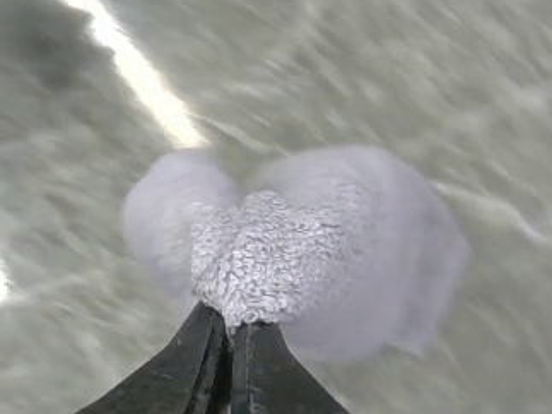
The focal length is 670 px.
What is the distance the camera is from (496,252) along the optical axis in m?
0.507

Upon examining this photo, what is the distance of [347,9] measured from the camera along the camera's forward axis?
514 mm

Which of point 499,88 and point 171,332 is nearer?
point 171,332

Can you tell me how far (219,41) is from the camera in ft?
1.649

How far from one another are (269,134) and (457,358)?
216 millimetres

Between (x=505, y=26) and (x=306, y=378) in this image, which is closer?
(x=306, y=378)

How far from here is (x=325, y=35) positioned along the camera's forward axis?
51.1 centimetres

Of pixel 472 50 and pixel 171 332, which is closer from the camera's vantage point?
pixel 171 332

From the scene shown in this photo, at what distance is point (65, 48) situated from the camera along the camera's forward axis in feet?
1.611

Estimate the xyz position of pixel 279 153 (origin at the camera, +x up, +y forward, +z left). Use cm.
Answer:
(4.0, 49.9, -0.2)

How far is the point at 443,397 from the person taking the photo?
19.41 inches

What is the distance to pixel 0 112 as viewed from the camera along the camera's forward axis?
0.482m

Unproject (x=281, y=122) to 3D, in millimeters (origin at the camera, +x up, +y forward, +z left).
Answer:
(63, 501, -4)

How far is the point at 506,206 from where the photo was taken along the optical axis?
20.13 inches

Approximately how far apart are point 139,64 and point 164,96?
0.031m

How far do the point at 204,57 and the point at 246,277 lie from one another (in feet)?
1.292

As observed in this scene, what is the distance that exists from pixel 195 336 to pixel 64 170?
0.400 metres

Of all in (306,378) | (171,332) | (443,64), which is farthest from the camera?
(443,64)

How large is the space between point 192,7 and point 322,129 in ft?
0.436

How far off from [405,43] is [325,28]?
63 millimetres

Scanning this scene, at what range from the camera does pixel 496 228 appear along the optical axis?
1.670ft

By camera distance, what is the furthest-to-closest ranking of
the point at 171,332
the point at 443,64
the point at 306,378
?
the point at 443,64 → the point at 171,332 → the point at 306,378

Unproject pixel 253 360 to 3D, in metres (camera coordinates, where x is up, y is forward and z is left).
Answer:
(-0.023, 0.100, 0.003)
